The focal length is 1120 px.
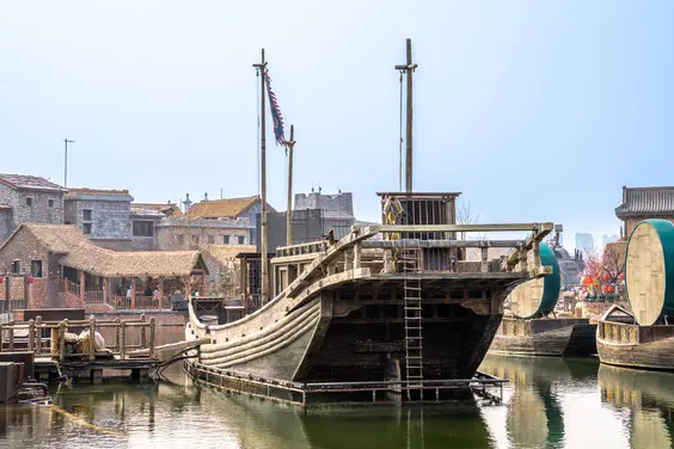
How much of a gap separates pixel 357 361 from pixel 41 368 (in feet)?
29.6

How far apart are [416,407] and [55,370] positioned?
10.5m

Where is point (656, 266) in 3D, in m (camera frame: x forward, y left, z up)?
(30.64, -8.75, -1.16)

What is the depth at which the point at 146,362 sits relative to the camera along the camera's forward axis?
29573 mm

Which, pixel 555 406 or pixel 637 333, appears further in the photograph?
pixel 637 333

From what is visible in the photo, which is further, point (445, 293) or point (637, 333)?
point (637, 333)

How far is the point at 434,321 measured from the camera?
75.7ft

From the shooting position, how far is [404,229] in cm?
1990

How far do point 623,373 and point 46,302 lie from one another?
44715 mm

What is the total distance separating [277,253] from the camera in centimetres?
2757

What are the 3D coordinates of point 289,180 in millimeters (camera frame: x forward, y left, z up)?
(34722, 1464, 1352)

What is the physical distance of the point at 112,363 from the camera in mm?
28887

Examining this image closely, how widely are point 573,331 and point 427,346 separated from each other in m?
15.0

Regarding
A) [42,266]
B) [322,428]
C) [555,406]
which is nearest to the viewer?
[322,428]

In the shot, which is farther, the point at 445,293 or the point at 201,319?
the point at 201,319

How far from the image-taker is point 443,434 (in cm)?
2056

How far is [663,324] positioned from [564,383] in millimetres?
3400

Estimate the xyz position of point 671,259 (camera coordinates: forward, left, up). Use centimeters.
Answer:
(2986, -891, -94)

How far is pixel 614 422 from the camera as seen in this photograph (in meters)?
22.6

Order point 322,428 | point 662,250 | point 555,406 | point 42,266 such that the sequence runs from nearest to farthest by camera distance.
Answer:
1. point 322,428
2. point 555,406
3. point 662,250
4. point 42,266

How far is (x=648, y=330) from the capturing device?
31060 mm

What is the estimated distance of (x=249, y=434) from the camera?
2111cm

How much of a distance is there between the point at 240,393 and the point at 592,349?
52.8 feet
